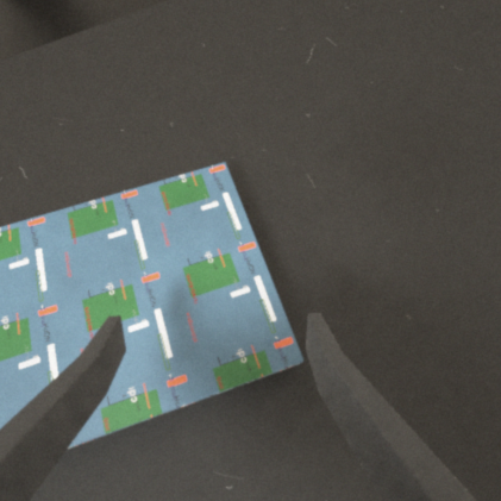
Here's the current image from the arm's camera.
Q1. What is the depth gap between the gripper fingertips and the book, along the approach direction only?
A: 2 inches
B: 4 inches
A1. A

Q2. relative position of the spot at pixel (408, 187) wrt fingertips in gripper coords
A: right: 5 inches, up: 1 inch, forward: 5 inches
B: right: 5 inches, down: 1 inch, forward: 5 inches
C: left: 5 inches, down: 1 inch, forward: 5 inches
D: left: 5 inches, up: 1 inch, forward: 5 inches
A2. A

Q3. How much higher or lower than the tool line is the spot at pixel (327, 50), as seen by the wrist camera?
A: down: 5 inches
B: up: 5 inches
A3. B

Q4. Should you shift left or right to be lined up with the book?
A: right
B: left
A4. B

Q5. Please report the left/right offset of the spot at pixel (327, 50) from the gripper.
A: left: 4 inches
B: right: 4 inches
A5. B

